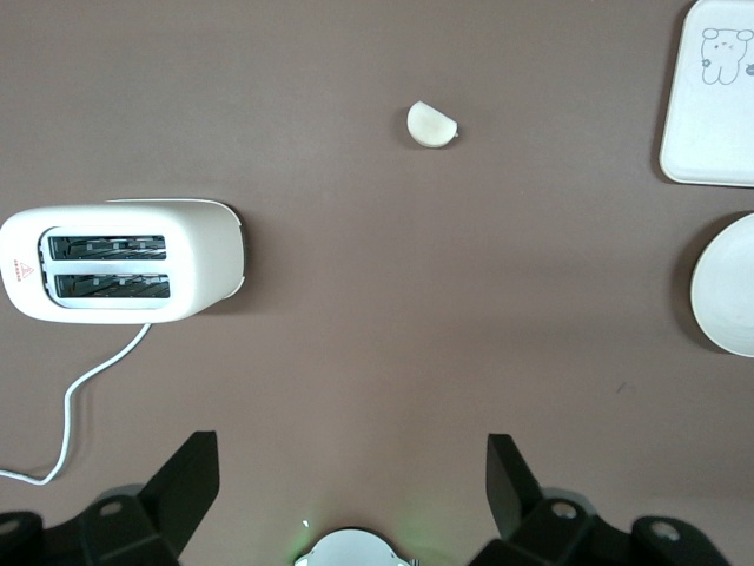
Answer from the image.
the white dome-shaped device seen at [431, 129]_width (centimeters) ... 4.3
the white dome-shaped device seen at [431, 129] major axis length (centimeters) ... 6.1
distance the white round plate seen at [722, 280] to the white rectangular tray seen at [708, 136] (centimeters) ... 19.1
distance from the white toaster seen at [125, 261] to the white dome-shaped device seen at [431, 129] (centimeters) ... 38.6
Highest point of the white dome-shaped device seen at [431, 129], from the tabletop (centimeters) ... 3.5
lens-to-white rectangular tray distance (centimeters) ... 57.5
